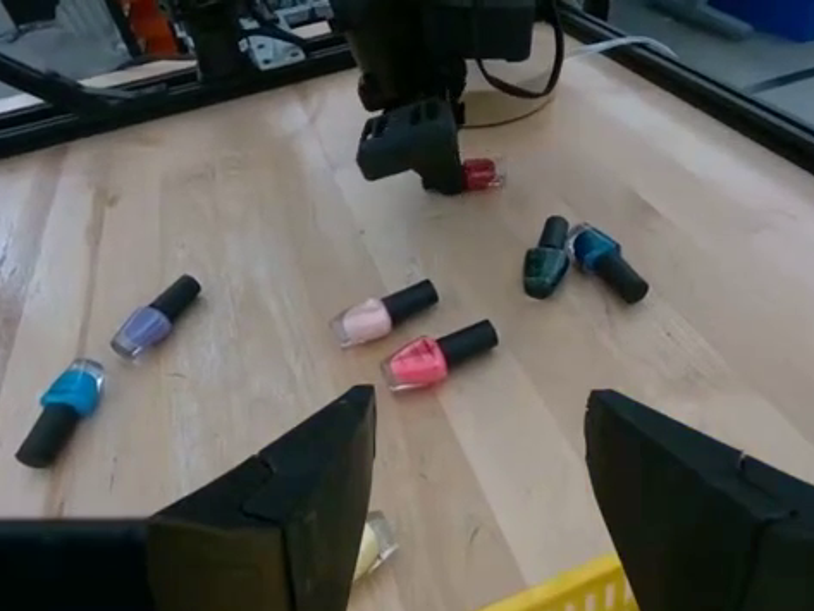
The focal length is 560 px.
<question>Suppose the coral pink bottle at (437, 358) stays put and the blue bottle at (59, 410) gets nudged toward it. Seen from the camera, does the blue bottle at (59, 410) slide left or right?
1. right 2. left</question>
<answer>1. right</answer>
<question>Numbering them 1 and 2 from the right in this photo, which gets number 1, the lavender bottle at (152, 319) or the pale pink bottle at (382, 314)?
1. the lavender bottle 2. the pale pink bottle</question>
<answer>2. the pale pink bottle</answer>
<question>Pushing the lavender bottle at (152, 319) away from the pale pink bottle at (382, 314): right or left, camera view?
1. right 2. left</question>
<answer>2. left</answer>
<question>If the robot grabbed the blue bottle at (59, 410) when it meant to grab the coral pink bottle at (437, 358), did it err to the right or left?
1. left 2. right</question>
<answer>1. left</answer>
